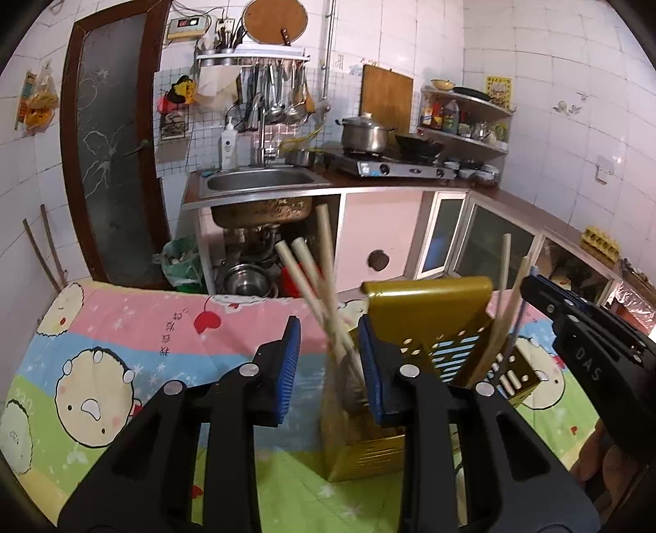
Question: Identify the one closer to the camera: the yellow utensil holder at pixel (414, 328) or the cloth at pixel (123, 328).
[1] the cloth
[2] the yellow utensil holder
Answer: [2]

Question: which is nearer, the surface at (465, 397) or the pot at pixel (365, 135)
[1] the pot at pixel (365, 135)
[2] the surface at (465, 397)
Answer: [2]

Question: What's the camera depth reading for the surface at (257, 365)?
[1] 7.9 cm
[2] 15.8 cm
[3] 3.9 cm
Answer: [1]

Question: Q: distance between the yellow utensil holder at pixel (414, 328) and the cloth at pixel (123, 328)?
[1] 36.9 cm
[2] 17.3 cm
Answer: [1]

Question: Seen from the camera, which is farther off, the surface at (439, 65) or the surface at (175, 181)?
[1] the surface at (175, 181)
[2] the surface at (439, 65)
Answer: [2]

